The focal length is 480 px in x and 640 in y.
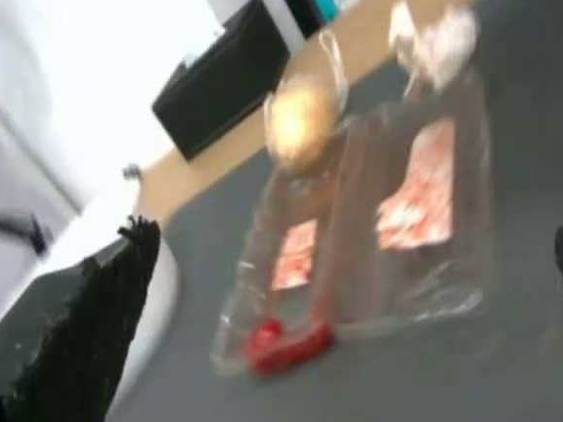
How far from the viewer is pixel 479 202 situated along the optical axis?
31.9 centimetres

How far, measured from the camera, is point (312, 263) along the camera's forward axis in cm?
39.9

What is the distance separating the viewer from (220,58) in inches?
30.15

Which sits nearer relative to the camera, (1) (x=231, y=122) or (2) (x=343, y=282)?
(2) (x=343, y=282)

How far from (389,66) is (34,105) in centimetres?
84.7

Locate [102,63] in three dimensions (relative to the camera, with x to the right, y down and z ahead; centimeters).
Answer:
(-34.9, -21.6, 97.1)

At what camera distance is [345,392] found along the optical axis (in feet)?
1.00

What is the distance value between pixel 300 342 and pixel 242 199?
26.6 cm

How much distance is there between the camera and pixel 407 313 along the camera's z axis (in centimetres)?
30.6

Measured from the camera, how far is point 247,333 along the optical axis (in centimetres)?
40.9

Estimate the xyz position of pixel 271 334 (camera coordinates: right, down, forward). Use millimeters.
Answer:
(-7, 70, 358)

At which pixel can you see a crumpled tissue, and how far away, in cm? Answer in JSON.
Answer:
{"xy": [435, 36], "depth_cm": 44.7}

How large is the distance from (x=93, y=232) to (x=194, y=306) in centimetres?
19.4

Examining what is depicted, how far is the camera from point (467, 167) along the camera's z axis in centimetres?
34.6

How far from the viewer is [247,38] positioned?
2.521 feet

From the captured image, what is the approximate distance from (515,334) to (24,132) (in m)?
1.13

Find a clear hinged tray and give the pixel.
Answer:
(376, 228)

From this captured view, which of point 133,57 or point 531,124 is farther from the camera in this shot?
point 133,57
